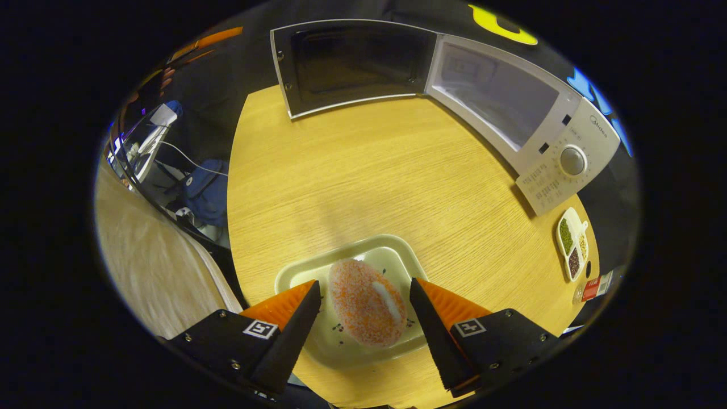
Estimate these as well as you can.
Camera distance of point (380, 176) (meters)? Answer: 0.23 meters
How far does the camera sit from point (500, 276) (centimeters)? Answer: 17 centimeters
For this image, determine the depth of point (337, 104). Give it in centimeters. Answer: 30 centimeters
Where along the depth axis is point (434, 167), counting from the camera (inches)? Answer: 10 inches
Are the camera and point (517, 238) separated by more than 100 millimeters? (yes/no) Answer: yes
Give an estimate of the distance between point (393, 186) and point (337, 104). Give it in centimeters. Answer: 23 centimeters
